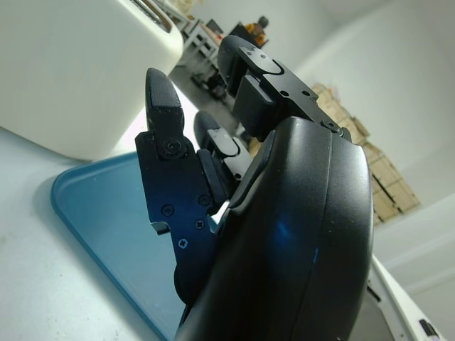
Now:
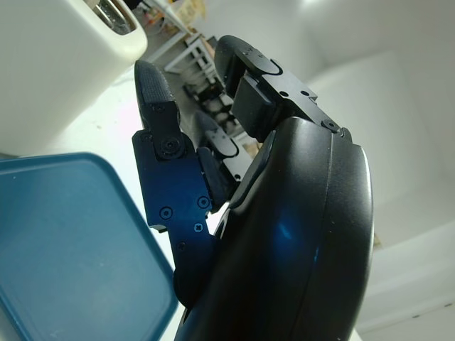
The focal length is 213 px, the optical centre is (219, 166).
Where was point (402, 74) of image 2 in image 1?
[420, 21]
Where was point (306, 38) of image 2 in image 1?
[310, 0]
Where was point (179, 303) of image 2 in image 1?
hidden
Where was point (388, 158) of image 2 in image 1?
[417, 113]
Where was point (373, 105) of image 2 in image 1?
[394, 59]
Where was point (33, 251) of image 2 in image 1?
[124, 237]
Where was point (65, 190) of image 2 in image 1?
[133, 184]
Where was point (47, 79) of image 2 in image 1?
[115, 87]
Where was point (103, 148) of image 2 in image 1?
hidden
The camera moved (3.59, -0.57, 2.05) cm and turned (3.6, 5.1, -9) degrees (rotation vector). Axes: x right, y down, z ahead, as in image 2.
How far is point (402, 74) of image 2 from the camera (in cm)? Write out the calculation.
Match in image 1: (420, 21)
Lens distortion: too large to triangulate
Estimated depth ≈ 309.4 cm
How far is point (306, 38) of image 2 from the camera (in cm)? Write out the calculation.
Match in image 1: (310, 0)
Lens distortion: small
Without the rotation = (310, 0) rotated by (-3.6, -5.1, 9) degrees = (307, 39)
Shift in x = 307 - 306 = 1 px, too small to triangulate
Estimated depth ≈ 368.5 cm
